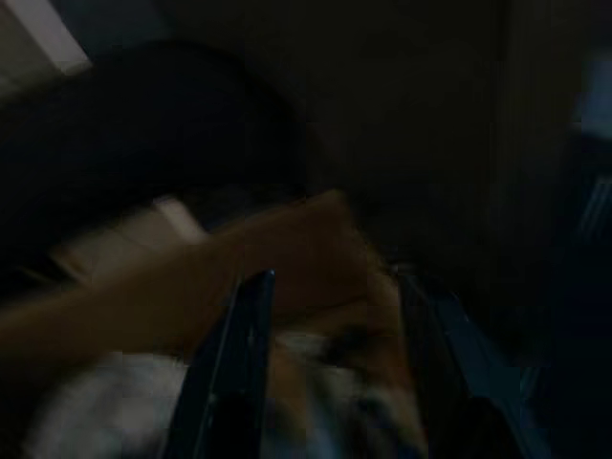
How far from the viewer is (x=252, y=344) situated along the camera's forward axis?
78mm

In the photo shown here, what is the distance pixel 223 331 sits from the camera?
0.080 metres

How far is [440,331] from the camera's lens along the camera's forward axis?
3.08 inches

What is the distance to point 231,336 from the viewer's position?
0.079 meters

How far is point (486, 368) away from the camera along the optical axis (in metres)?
0.070

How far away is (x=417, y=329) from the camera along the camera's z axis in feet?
0.293

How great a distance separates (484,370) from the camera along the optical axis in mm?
70

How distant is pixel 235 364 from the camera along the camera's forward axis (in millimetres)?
73

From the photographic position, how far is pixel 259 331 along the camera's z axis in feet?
0.274
